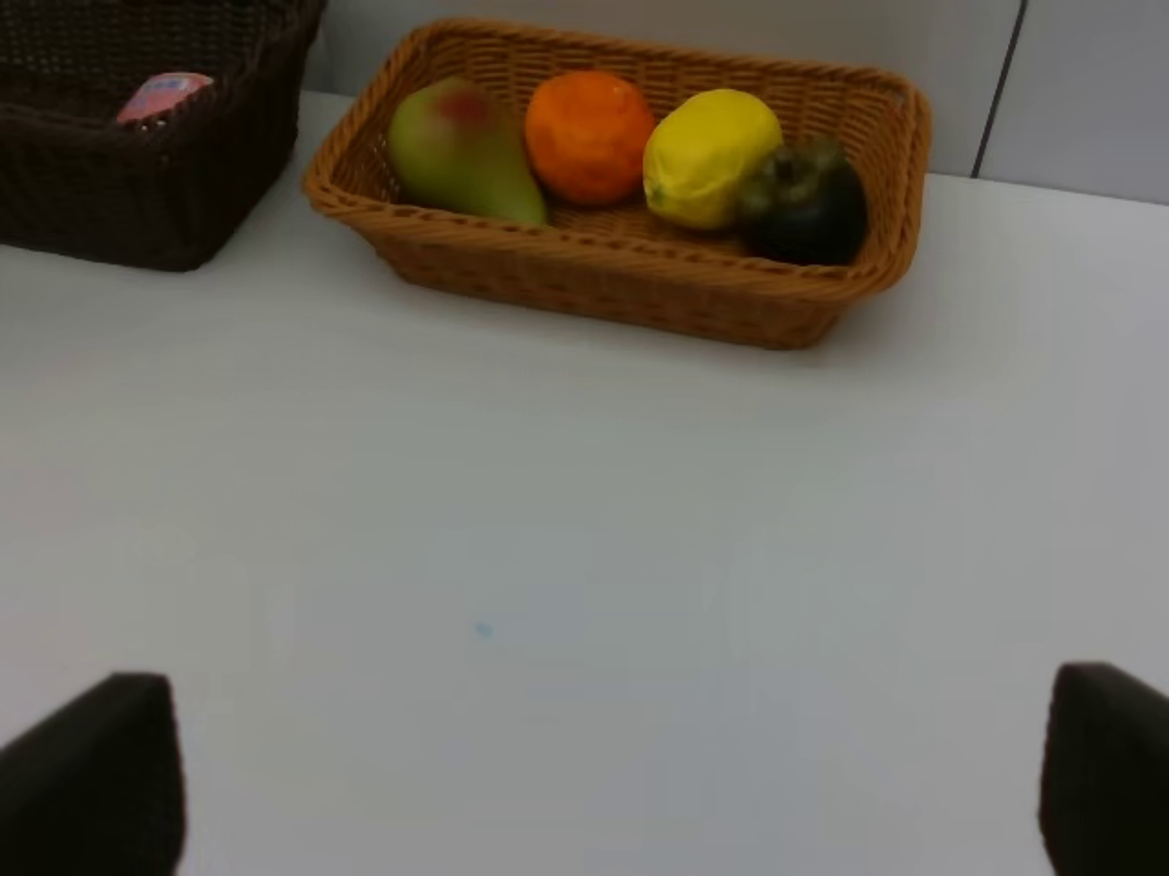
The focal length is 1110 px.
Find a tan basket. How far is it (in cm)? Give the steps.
Position in the image: (614, 263)
Endpoints: (321, 146), (919, 220)
Size in pixels = sqrt((919 - 321)^2 + (220 - 146)^2) = 603 px
True size ≈ 29.7 cm
Distance from the camera = focal length * true size / size in pixels = 1110 * 29.7 / 603 = 54.7 cm
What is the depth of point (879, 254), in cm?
52.4
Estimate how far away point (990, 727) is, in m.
0.417
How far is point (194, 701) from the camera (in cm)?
41.8
